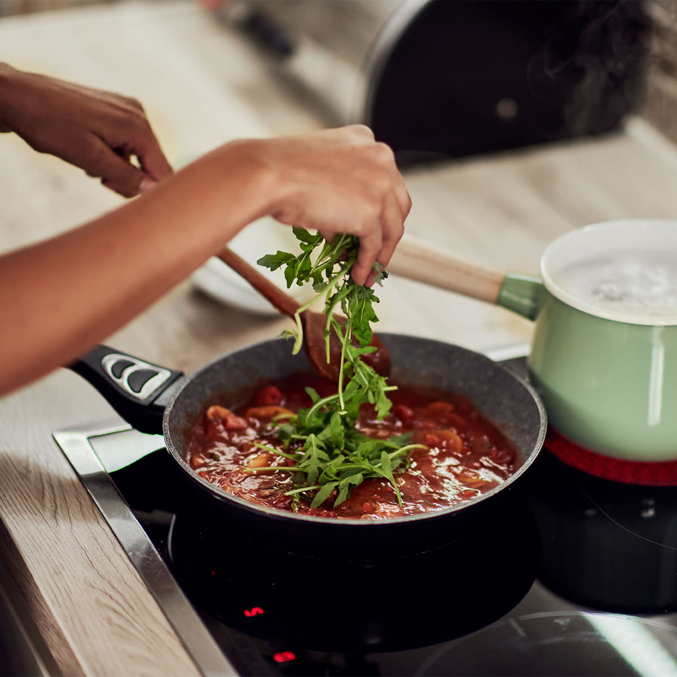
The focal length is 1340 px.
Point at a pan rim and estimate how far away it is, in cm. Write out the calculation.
Location: (355, 521)
Edge pixels: (173, 456), (541, 445)
Span in pixels = √((541 − 173)² + (456 − 445)²) = 368 px
Real span ≈ 22.7 cm
Distance from the camera = focal length × real span / span in pixels = 1340 × 22.7 / 368 = 82.7 cm
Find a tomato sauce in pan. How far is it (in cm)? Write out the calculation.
Location: (413, 412)
Edge pixels: (189, 444), (517, 456)
Span in pixels = √((517 − 189)² + (456 − 444)²) = 328 px
Real span ≈ 23.1 cm
Distance from the camera = focal length × real span / span in pixels = 1340 × 23.1 / 328 = 94.4 cm
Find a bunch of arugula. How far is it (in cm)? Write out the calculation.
Location: (356, 385)
Edge pixels: (318, 234), (344, 498)
Span in pixels = √((344 − 318)² + (498 − 234)²) = 265 px
Real span ≈ 17.6 cm
Distance from the camera = focal length × real span / span in pixels = 1340 × 17.6 / 265 = 89.0 cm
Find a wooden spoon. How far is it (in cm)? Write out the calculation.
Location: (307, 322)
Edge pixels: (219, 253), (387, 375)
Span in pixels = √((387 − 219)² + (375 − 253)²) = 208 px
Real span ≈ 14.9 cm
Distance from the camera = focal length × real span / span in pixels = 1340 × 14.9 / 208 = 96.0 cm
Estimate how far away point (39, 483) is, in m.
0.944
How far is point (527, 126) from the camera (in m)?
1.535
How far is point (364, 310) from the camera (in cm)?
87.0
